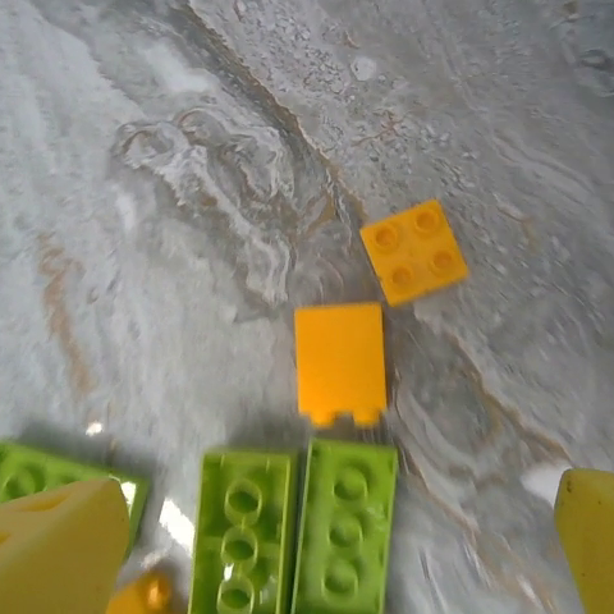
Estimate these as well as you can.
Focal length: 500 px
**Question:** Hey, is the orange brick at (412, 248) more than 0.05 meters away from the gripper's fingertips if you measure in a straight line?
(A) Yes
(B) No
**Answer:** A

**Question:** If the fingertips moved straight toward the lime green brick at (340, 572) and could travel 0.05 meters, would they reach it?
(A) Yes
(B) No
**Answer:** B

